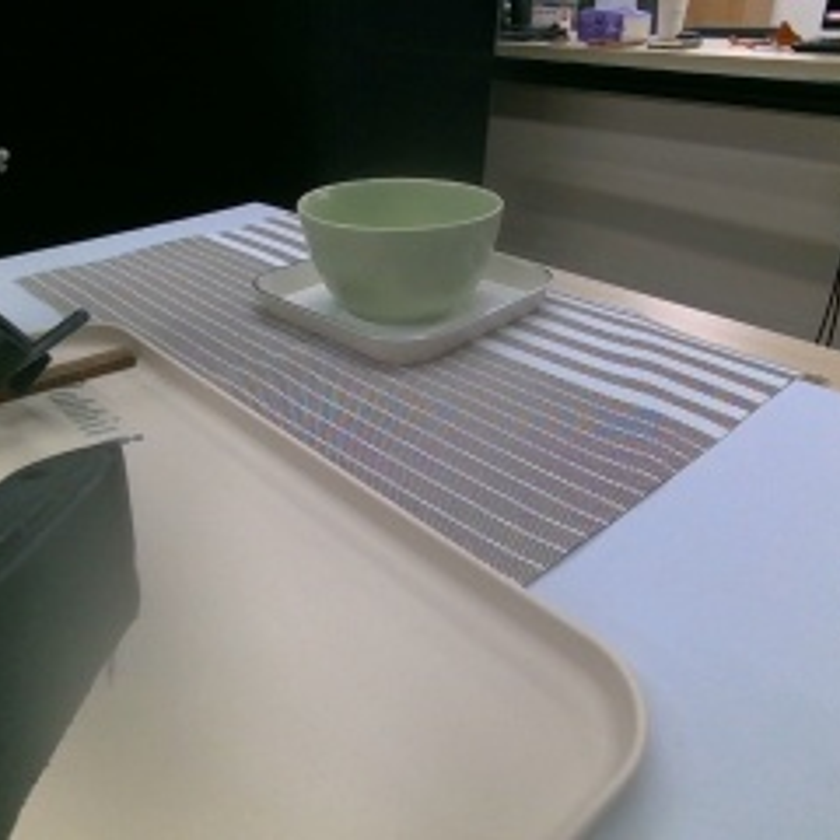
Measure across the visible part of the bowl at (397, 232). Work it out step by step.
Real size ≈ 9.9 cm
Opposite edges: (313, 250), (491, 250)
Apparent size = 491 − 313 = 178 px
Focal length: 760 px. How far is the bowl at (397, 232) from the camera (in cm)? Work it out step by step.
Distance from the camera = focal length × real size ÷ apparent size = 760 × 9.9 ÷ 178 = 42.3 cm
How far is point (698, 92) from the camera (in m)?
1.15
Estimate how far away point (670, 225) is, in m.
1.58
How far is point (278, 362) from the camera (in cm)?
41.3
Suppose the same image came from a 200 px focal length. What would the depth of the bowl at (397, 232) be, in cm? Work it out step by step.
Distance from the camera = focal length × real size ÷ apparent size = 200 × 9.9 ÷ 178 = 11.1 cm
